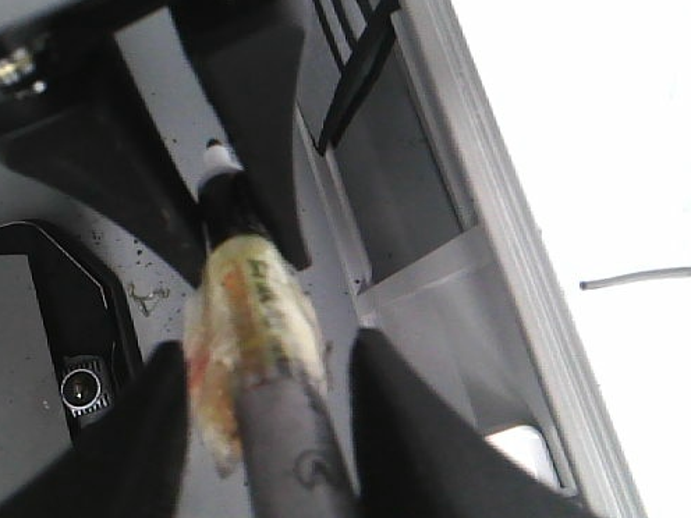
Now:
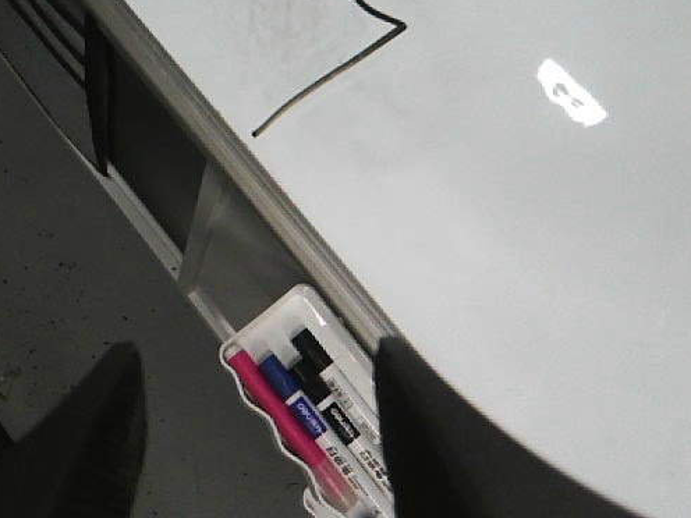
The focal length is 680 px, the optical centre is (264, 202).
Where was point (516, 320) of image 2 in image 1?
out of view
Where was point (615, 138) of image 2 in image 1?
out of view
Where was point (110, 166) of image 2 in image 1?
[331, 148]
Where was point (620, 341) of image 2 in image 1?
out of view
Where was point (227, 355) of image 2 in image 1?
hidden
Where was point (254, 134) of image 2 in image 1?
[583, 279]
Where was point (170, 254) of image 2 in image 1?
[360, 264]
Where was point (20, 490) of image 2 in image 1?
on the gripper
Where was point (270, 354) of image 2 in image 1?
hidden
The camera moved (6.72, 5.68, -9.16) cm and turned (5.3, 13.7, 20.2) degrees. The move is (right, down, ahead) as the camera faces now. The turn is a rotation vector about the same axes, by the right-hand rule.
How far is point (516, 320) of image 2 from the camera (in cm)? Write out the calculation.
In image 1: out of view, so can't triangulate
Estimated depth ≈ 30.9 cm
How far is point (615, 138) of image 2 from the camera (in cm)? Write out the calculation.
In image 1: out of view, so can't triangulate
Estimated depth ≈ 27.6 cm
